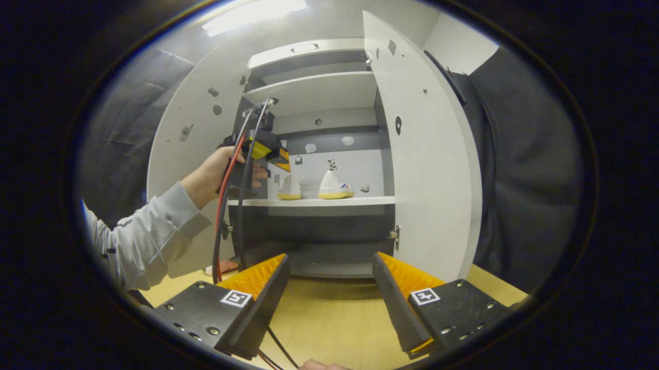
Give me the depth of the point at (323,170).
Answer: 67.3 centimeters from the camera.
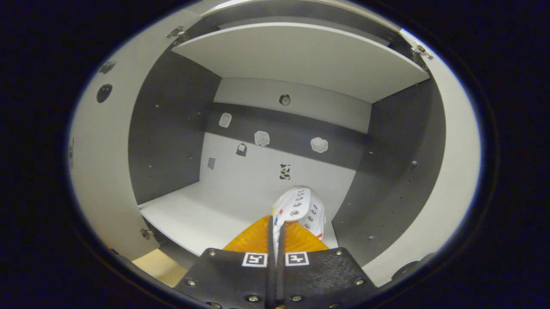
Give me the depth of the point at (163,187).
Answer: 28.4 centimeters from the camera.
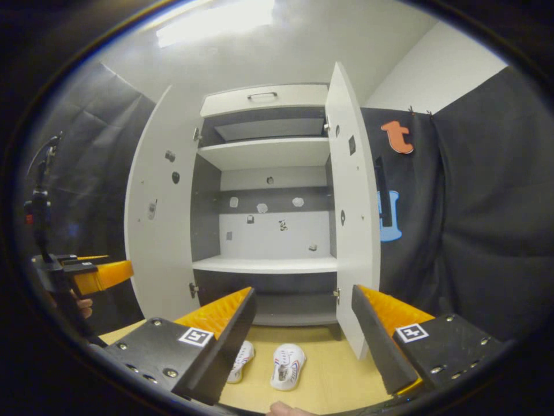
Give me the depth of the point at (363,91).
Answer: 185.1 centimeters from the camera.
